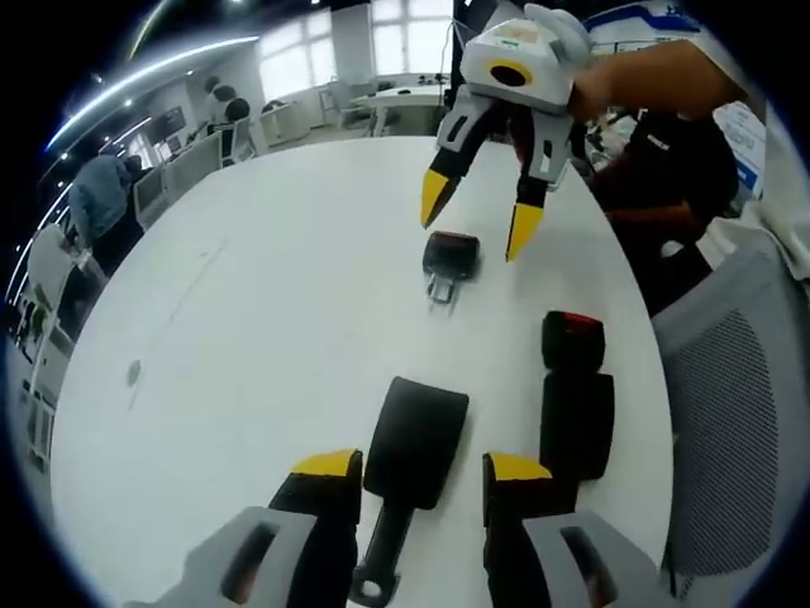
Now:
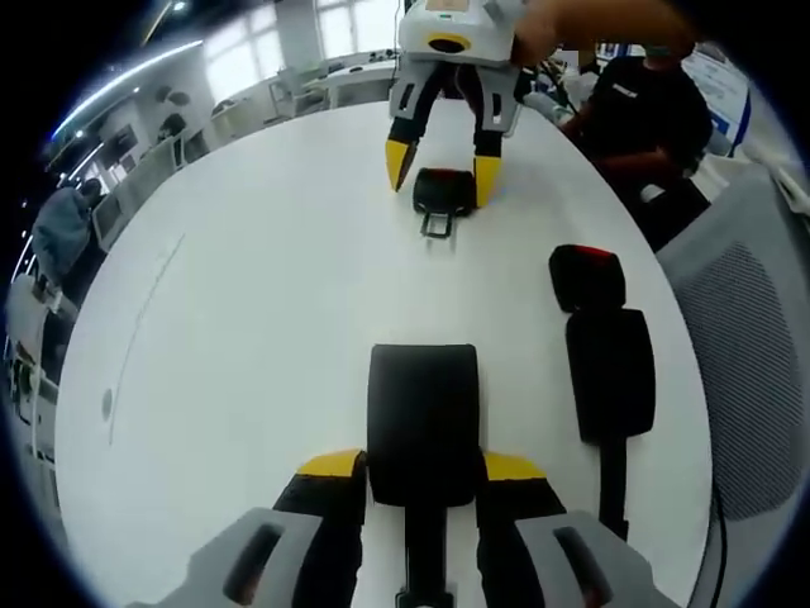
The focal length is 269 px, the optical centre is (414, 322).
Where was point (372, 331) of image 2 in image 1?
[380, 364]
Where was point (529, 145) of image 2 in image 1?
[553, 202]
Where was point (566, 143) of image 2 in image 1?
[589, 201]
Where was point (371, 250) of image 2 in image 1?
[390, 293]
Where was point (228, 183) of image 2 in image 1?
[270, 195]
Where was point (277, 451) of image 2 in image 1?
[286, 446]
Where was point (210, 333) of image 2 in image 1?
[241, 337]
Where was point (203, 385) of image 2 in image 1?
[228, 380]
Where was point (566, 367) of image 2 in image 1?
[536, 419]
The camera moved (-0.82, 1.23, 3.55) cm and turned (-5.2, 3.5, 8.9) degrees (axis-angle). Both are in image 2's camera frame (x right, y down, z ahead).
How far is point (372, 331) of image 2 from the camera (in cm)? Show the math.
Match in image 1: (380, 364)
Lens distortion: small
Without the rotation = (380, 364) rotated by (5.2, -3.5, -8.9) degrees = (369, 346)
Shift in y = 346 − 331 = 15 px
Pixels from centre = 346 − 322 = 24 px
Depth = (focal length × move down − pixels from centre × move ahead) ÷ shift = (269 × 1.23 − 24 × 3.55) ÷ 15 = (330.87 − 85.2) ÷ 15 = 245.67 ÷ 15 = 16.4 cm
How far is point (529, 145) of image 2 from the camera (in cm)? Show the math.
Match in image 1: (553, 202)
Lens distortion: too large to triangulate
Estimated depth ≈ 30.7 cm
